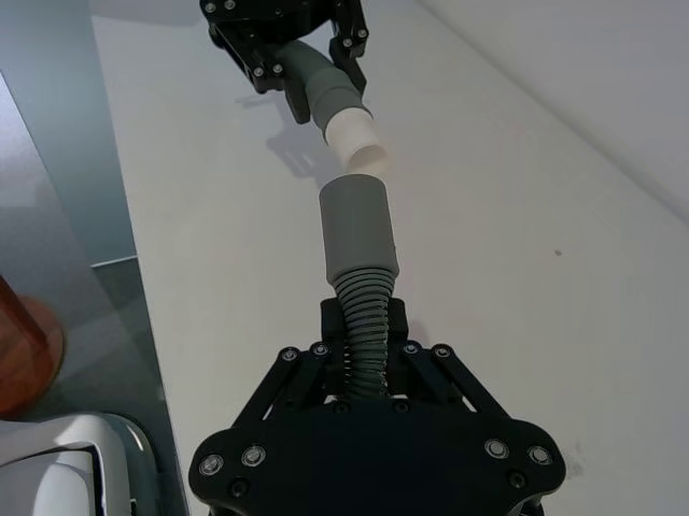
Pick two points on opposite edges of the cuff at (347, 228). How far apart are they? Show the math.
True span ≈ 2.7 cm
Edges: (323, 233), (389, 222)
Span in pixels = √((389 - 323)² + (233 - 222)²) = 67 px
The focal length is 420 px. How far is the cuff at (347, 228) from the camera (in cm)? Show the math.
Depth = focal length · true span / span in pixels = 420 · 2.7 / 67 = 16.9 cm
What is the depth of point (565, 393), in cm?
27.1
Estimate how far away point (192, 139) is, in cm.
40.0
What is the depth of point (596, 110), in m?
0.43
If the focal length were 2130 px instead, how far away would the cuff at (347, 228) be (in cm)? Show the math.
Depth = focal length · true span / span in pixels = 2130 · 2.7 / 67 = 85.8 cm
